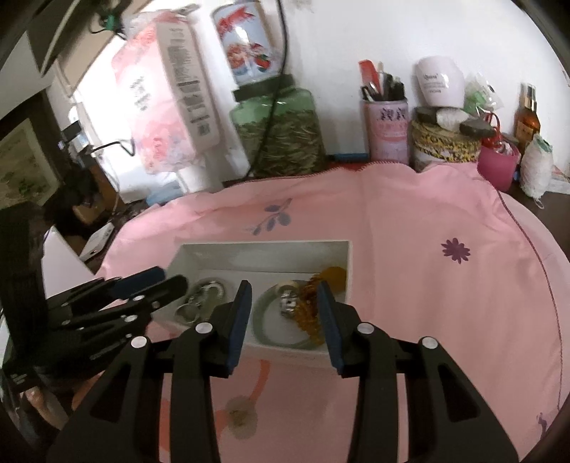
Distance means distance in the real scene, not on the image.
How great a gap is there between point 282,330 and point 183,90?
1.087ft

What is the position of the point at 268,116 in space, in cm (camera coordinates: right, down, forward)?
(-1.7, -13.7, 23.2)

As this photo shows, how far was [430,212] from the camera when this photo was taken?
0.721 ft

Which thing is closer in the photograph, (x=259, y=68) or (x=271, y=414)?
(x=271, y=414)

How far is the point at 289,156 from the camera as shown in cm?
27.5

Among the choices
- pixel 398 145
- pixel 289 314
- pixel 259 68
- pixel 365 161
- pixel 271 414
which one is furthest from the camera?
pixel 365 161

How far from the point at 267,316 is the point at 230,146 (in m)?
0.322

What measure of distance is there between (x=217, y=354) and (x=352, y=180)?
271mm

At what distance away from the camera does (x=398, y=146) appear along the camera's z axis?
0.812ft

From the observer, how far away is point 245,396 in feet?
0.457

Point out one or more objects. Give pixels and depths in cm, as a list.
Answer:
- amber beads (309,303): 16.4 cm

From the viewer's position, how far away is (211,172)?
364 millimetres

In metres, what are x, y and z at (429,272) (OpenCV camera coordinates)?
(0.138, 0.038, 0.171)

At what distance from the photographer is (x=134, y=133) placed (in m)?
0.281

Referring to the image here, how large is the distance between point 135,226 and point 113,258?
81mm

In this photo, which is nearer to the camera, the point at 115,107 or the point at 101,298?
the point at 101,298

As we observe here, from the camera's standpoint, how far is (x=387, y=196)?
0.258 metres

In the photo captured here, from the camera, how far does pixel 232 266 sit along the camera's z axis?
0.775 ft
